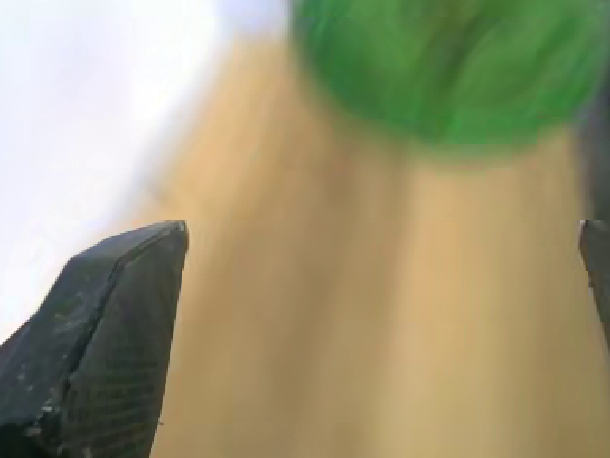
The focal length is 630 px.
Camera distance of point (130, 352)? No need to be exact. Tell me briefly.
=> The depth of point (130, 352) is 8 centimetres.
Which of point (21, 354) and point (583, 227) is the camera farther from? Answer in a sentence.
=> In terms of distance to the camera, between point (21, 354) and point (583, 227) the larger belongs to point (583, 227).
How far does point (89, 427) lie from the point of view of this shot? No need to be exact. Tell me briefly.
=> Point (89, 427) appears at a camera distance of 7 centimetres.
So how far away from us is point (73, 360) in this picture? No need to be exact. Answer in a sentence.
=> In this image, the depth of point (73, 360) is roughly 7 centimetres.
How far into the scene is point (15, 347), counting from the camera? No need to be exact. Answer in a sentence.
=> The estimated depth of point (15, 347) from the camera is 7 centimetres.
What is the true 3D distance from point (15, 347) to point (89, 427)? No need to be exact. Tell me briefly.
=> The distance separating point (15, 347) and point (89, 427) is roughly 1 centimetre.
